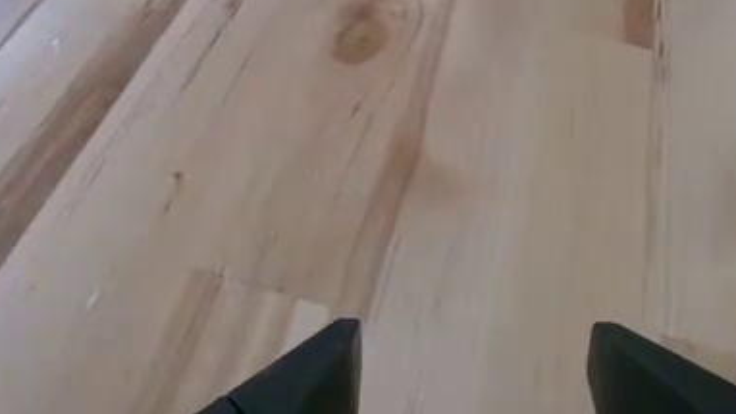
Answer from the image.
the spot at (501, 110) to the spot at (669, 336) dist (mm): 93
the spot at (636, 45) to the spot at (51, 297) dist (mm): 219
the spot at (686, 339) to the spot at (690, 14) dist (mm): 150
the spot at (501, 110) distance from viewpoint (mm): 216
